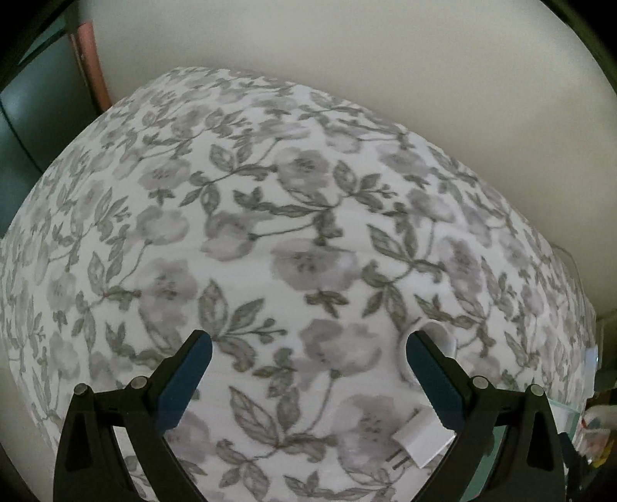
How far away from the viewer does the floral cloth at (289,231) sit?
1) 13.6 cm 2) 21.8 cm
2
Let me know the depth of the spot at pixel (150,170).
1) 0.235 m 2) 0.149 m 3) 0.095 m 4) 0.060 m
1
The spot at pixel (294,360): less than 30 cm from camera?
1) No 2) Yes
2
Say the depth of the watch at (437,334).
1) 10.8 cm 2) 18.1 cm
2
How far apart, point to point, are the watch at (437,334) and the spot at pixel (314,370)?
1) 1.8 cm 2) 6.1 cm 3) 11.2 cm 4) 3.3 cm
3
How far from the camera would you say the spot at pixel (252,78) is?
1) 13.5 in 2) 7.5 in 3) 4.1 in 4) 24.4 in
1
